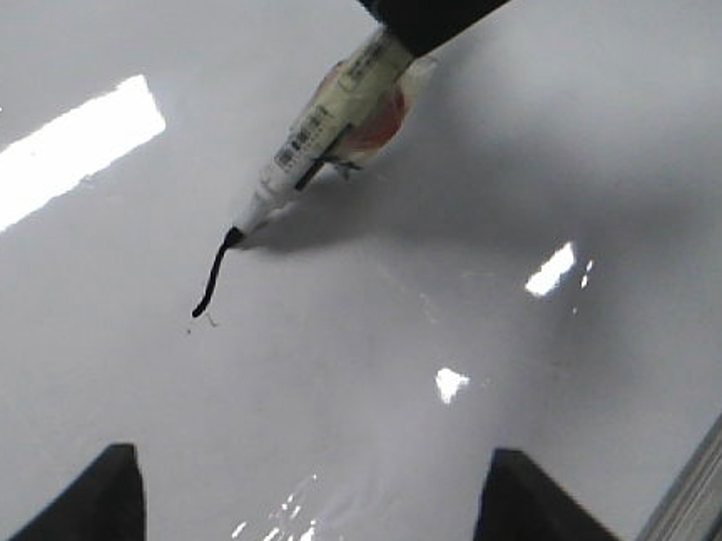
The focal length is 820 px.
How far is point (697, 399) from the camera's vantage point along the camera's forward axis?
323 mm

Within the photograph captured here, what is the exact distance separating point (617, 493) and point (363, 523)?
0.095 metres

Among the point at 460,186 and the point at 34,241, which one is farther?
the point at 460,186

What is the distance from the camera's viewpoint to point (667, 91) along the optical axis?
40.2 centimetres

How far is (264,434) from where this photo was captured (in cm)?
25.1

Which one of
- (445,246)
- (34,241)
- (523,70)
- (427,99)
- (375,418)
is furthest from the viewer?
(523,70)

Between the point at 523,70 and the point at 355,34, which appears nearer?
the point at 355,34

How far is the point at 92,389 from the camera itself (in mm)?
236

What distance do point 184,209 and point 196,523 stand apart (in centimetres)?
10.1

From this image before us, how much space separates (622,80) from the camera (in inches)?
15.45

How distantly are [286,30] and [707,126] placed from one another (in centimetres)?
20.9

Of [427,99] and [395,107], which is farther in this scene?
[427,99]

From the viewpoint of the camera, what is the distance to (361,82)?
251mm

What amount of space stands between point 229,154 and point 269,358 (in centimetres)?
7.6

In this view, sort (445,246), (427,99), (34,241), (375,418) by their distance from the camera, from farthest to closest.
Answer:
(427,99) → (445,246) → (375,418) → (34,241)

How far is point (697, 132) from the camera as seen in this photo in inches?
15.65

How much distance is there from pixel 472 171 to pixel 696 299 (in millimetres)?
106

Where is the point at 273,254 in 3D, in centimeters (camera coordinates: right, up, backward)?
(-3.0, 0.5, -27.9)

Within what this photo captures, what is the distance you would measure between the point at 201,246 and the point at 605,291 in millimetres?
161

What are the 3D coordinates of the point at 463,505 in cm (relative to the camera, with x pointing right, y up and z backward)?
(3.3, -7.5, -26.7)

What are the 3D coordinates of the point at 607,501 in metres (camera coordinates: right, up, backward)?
(0.083, -0.079, -0.288)

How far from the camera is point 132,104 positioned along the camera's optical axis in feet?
0.924

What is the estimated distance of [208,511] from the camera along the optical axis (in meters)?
0.235
